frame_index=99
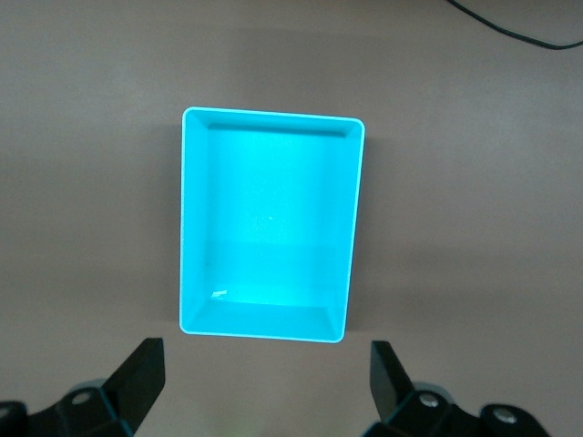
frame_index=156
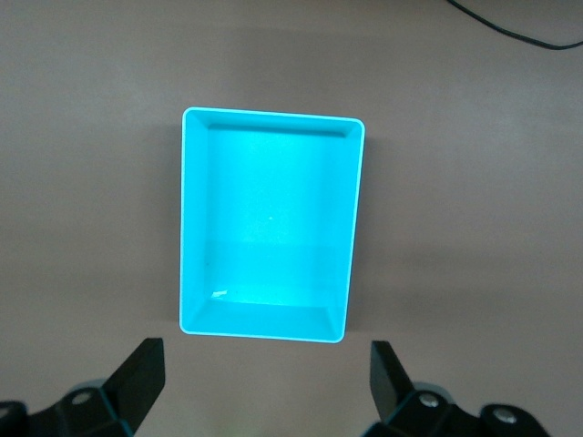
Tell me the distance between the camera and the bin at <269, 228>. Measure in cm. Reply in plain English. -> The depth of the bin at <269, 228> is 58.1 cm.
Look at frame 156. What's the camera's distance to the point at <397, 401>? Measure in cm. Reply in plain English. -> The point at <397, 401> sits 11.3 cm from the camera.
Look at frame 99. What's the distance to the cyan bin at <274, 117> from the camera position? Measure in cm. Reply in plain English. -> The z-distance from the camera to the cyan bin at <274, 117> is 47.3 cm.
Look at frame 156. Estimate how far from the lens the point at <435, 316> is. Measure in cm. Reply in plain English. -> The point at <435, 316> appears at a camera distance of 61.0 cm.
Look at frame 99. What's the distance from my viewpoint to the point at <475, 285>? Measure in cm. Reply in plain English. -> From where the picture was taken, the point at <475, 285> is about 60.2 cm away.
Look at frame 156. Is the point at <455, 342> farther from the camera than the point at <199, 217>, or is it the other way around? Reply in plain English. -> Comparing how far the point at <455, 342> and the point at <199, 217> are from the camera, the farther is the point at <455, 342>.
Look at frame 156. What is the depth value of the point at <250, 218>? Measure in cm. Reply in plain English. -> The camera sees the point at <250, 218> at a depth of 57.8 cm.
